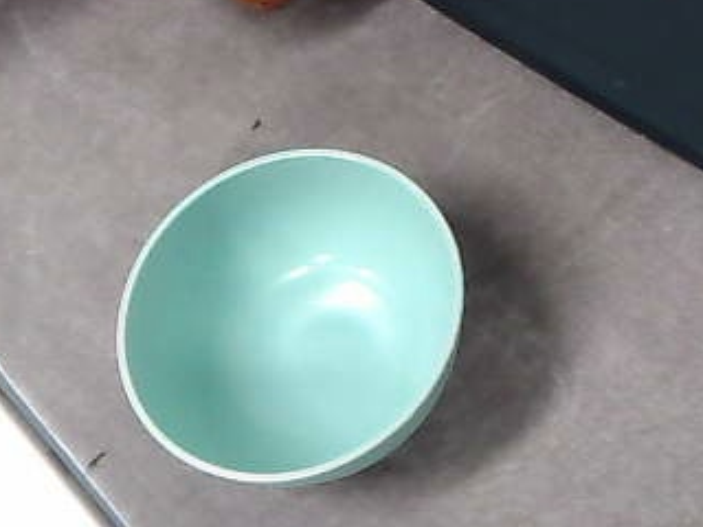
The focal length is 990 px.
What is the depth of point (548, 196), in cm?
37.0
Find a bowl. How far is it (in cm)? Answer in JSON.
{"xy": [293, 317], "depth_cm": 37.9}
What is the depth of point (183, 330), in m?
0.363
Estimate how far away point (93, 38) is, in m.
0.477
